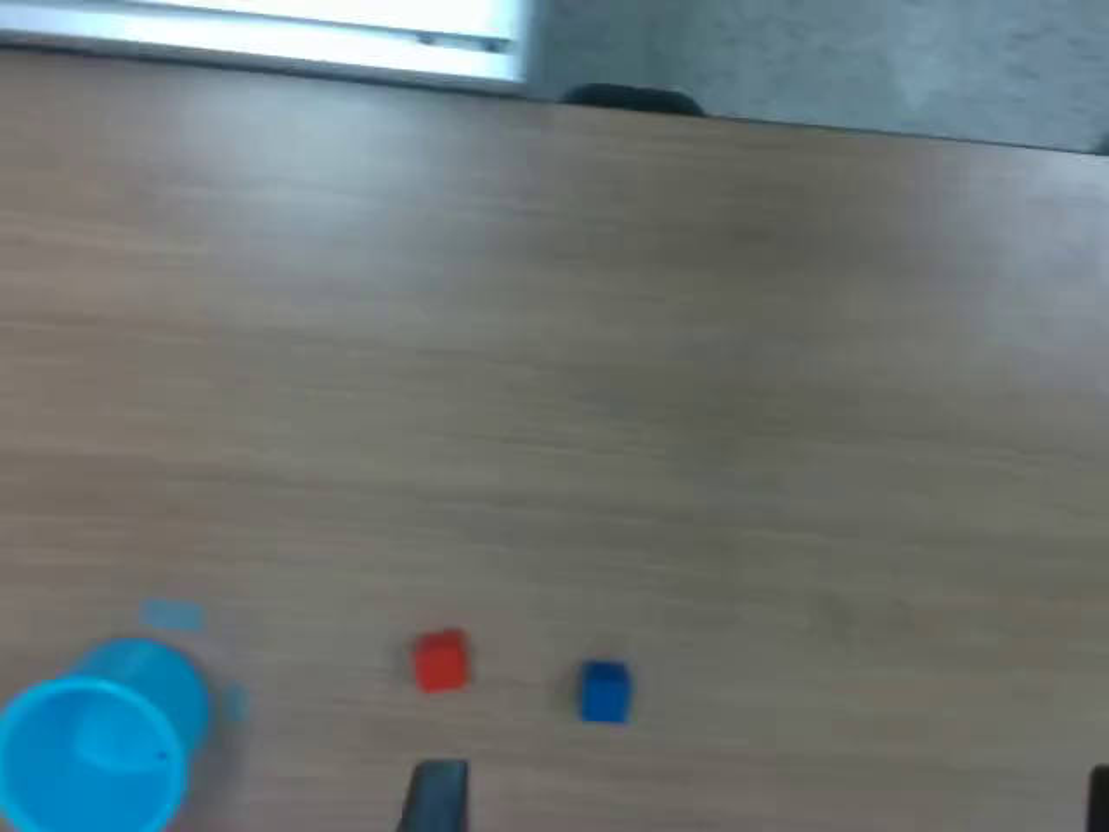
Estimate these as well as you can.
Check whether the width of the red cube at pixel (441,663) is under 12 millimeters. no
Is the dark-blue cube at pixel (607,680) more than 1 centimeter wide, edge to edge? yes
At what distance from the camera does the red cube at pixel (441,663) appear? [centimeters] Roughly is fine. 59 centimeters
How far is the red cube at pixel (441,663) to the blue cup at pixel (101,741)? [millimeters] 203 millimeters
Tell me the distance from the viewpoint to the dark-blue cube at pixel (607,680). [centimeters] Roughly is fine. 60 centimeters
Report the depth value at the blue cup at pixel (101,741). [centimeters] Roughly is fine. 61 centimeters
